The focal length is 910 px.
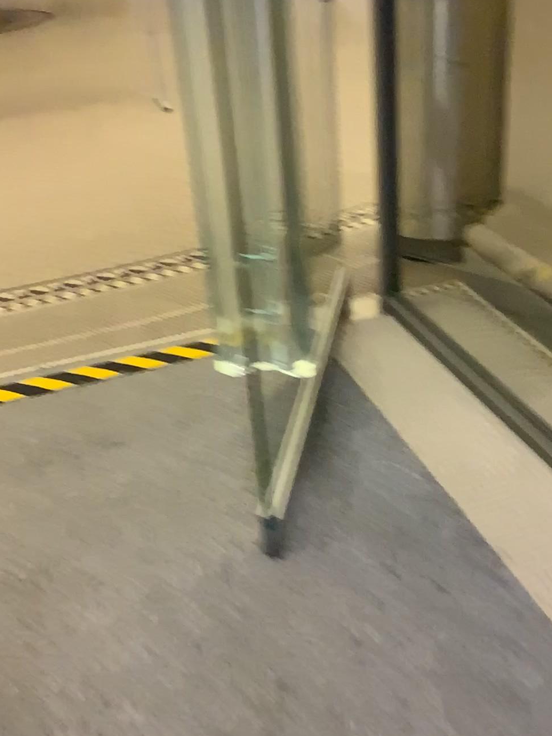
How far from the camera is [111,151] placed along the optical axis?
4.88 meters

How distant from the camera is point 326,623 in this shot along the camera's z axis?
179 centimetres

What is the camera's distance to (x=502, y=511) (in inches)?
79.9

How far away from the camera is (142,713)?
5.39ft

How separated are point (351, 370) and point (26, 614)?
3.82ft

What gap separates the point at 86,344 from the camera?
2.92m

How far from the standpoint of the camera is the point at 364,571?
6.24ft

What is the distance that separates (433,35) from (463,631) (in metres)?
1.98

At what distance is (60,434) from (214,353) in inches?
21.5

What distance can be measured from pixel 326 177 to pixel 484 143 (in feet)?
1.80

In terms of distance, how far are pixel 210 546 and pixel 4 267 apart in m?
1.95

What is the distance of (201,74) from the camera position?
1.61 metres

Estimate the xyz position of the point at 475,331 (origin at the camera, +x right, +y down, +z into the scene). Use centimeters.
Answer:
(61, -11, 278)

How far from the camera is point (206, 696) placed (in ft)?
5.45

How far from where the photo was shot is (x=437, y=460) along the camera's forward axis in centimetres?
222

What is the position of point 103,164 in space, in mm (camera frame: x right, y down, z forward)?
(-896, -1055, 4672)

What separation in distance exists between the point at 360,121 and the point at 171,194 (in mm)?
1387

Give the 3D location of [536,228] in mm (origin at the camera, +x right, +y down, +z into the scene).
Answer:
(789, -422, 2726)
